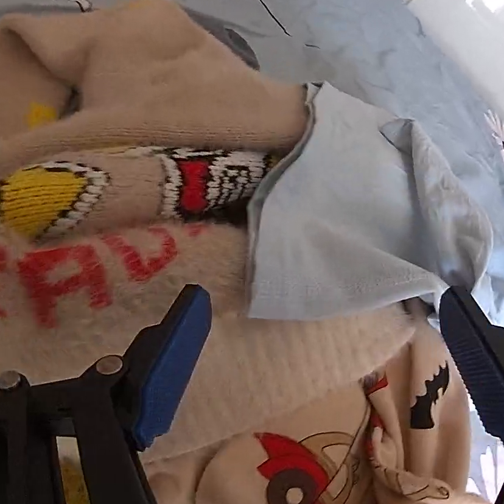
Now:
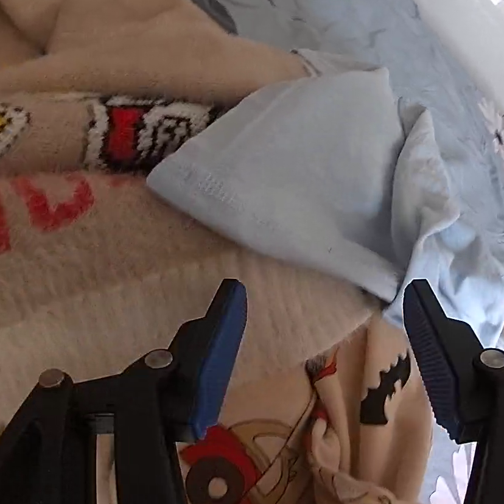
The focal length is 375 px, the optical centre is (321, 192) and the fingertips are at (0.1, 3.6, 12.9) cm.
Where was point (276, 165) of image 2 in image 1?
[328, 207]
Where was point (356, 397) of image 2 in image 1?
[406, 404]
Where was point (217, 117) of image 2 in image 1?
[272, 164]
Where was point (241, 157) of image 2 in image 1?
[299, 202]
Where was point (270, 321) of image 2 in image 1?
[335, 345]
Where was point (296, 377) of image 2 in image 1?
[354, 392]
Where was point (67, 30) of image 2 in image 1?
[101, 71]
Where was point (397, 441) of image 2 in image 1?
[442, 440]
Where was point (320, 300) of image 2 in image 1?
[372, 323]
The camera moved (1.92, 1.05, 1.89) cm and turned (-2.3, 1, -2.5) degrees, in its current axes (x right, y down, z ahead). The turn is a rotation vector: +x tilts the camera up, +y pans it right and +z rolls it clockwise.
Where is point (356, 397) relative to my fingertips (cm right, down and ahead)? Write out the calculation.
Match in image 1: (406, 404)
Lens distortion: too large to triangulate
Estimated depth ≈ 14.5 cm
Right of the camera ≈ 1.5 cm
Down from the camera ≈ 8.9 cm
Offset = (right, down, depth) − fingertips = (1.5, 8.9, 14.5) − (0.1, 3.6, 12.9) = (1.4, 5.3, 1.6) cm
Between the fingers? no
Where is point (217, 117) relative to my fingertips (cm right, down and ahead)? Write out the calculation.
Match in image 1: (272, 164)
Lens distortion: too large to triangulate
Estimated depth ≈ 15.0 cm
Right of the camera ≈ -4.4 cm
Down from the camera ≈ -3.1 cm
Offset = (right, down, depth) − fingertips = (-4.4, -3.1, 15.0) − (0.1, 3.6, 12.9) = (-4.5, -6.7, 2.1) cm
Between the fingers? no
